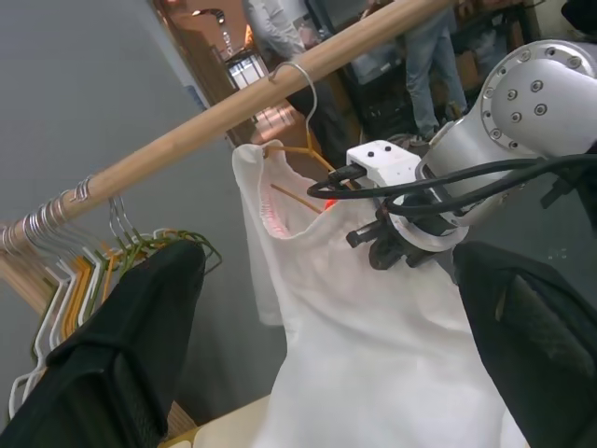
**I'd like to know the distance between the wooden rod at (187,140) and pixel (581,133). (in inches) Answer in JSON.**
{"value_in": 11.7}

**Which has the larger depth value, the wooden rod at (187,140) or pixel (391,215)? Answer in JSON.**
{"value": "wooden rod at (187,140)"}

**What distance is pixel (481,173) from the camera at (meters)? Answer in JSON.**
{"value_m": 0.223}

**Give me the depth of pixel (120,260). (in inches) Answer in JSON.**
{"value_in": 15.9}

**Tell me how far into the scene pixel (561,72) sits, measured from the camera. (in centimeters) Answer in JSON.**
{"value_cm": 19.5}

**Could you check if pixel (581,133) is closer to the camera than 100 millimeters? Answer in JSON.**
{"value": false}

